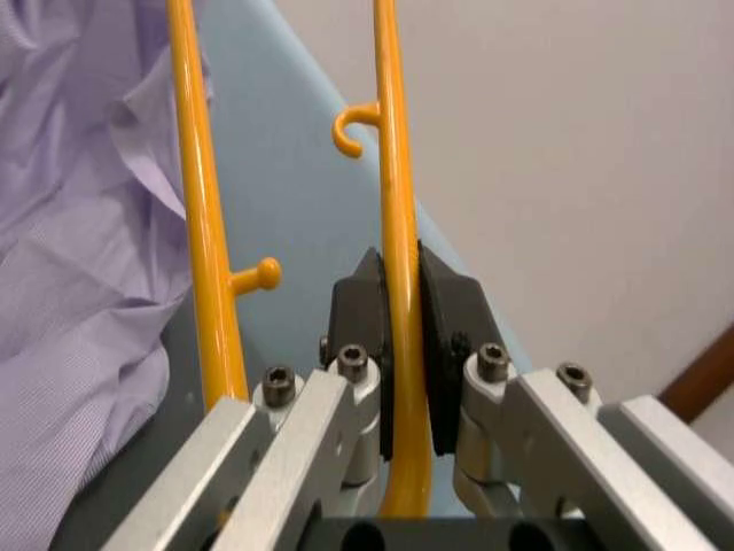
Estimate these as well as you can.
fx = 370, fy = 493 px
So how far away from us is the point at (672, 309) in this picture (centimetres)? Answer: I'd say 62.8 centimetres.
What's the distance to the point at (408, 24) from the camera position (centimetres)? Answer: Approximately 75.8 centimetres.
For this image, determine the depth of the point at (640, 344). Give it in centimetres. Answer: Roughly 63.6 centimetres from the viewpoint.
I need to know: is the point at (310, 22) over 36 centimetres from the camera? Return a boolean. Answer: true
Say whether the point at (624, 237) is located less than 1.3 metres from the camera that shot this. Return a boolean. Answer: true
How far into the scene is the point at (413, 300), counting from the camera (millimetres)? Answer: I'd estimate 120 millimetres.
